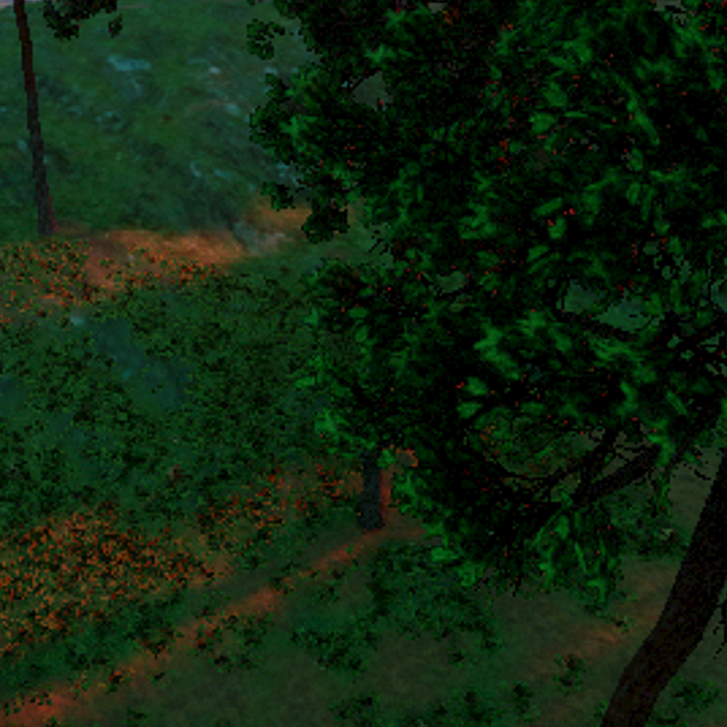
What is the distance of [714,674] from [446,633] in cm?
709

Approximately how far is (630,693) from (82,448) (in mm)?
21822

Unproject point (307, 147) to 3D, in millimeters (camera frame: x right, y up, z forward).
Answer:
(-671, 2327, 9620)

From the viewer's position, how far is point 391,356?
8.27 m

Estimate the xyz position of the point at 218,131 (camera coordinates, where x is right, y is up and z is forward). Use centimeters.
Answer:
(-814, 1257, 4726)

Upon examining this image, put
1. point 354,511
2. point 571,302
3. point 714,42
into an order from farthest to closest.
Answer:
1. point 571,302
2. point 354,511
3. point 714,42

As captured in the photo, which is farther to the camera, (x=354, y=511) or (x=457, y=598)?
(x=354, y=511)

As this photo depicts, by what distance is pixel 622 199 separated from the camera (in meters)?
6.19

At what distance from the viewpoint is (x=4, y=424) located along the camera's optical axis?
30652mm

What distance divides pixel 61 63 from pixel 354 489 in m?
34.0

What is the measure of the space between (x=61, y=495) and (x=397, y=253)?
45.8 feet

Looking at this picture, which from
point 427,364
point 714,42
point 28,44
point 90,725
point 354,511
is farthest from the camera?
point 28,44

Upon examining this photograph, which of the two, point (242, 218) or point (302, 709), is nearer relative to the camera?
point (302, 709)

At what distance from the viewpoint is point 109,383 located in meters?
32.9

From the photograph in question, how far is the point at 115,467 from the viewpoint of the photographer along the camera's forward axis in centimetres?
2990

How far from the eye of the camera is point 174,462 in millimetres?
30326

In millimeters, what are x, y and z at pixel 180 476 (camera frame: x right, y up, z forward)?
(-6453, -3946, 29415)

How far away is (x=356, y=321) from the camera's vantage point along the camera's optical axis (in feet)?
33.5

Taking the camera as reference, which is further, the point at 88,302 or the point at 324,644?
the point at 88,302

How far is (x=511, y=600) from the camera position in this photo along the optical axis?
2701cm

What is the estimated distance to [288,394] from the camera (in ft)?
110

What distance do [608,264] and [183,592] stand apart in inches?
867

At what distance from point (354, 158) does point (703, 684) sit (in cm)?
2028
